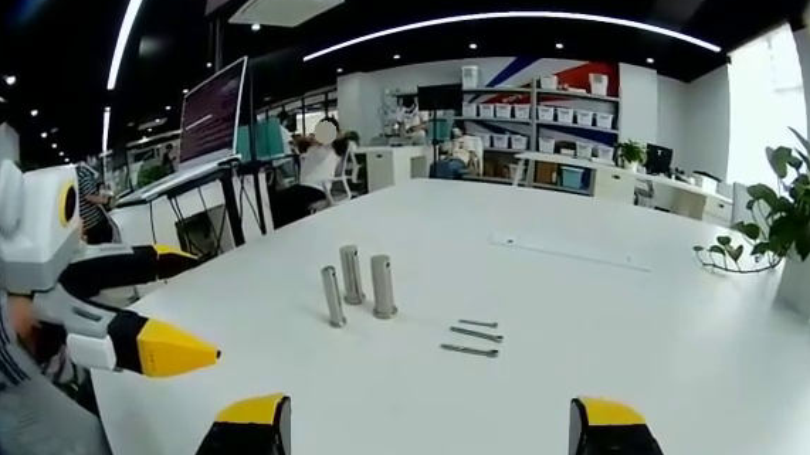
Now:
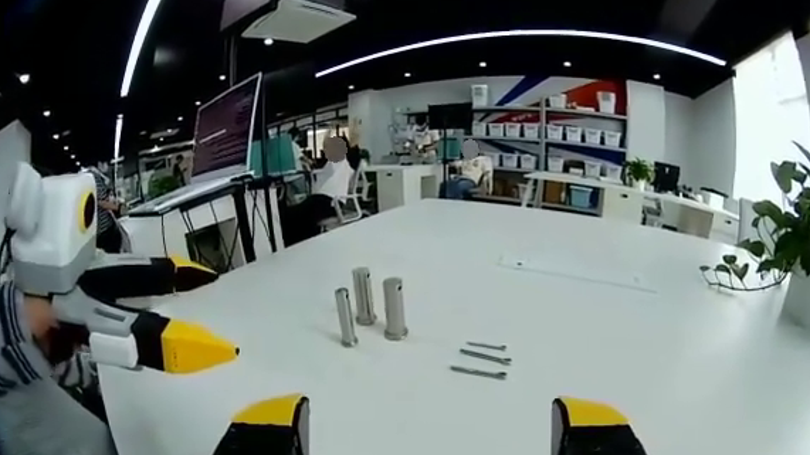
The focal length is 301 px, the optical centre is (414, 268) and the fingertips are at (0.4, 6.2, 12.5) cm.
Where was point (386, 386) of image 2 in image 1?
[375, 366]
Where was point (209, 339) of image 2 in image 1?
[187, 341]
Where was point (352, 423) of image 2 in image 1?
[341, 407]
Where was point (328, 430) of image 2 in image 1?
[316, 416]
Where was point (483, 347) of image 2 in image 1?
[474, 324]
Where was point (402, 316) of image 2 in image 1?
[390, 294]
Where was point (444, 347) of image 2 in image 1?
[435, 325]
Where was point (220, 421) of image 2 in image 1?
[210, 412]
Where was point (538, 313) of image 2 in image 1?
[530, 291]
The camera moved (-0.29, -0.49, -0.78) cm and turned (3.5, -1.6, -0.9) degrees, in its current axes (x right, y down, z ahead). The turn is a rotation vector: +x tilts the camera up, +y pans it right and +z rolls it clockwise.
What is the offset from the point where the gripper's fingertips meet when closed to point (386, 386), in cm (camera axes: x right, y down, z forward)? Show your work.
Same point in image 1: (375, 366)
Lens distortion: small
Without the rotation = (375, 366) rotated by (-3.5, 1.6, 0.9) degrees = (381, 386)
Shift in x = 381 - 386 = -5 px, too small to triangulate
Depth by eye: about 24.7 cm
Right of the camera: about -2.4 cm
Down from the camera: about 10.3 cm
Offset = (right, down, depth) - fingertips = (-2.4, 10.3, 24.7) - (0.4, 6.2, 12.5) = (-2.8, 4.1, 12.2) cm
Would closing now pinch that exact spot? no
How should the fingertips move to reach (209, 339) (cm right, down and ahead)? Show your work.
Same point in image 1: (187, 341)
Lens distortion: too large to triangulate
Depth by eye: about 13.7 cm
Right of the camera: about -11.5 cm
Down from the camera: about 4.0 cm
Offset = (right, down, depth) - fingertips = (-11.5, 4.0, 13.7) - (0.4, 6.2, 12.5) = (-11.9, -2.2, 1.2) cm
Would closing now pinch that exact spot? no
